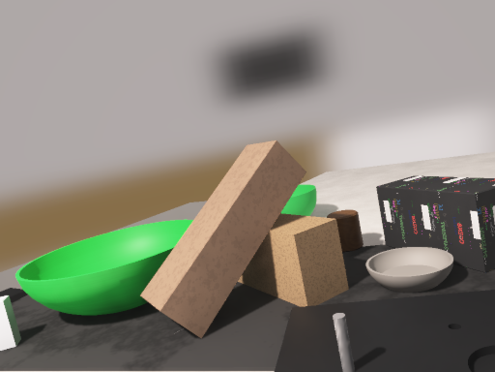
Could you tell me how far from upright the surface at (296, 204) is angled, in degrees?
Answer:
7
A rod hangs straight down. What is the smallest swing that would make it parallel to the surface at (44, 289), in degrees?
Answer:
14
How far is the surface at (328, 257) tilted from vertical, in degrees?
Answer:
0
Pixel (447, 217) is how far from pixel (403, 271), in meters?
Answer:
0.056
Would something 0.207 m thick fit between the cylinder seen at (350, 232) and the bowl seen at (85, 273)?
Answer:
no
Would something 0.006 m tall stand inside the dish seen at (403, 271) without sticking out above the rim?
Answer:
yes
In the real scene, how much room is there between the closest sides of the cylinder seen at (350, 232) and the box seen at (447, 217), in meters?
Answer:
0.023
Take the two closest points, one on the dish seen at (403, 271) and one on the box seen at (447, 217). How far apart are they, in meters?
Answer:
0.012
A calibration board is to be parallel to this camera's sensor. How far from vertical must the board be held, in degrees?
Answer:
7
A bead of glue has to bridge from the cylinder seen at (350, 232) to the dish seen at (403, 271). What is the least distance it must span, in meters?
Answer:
0.067
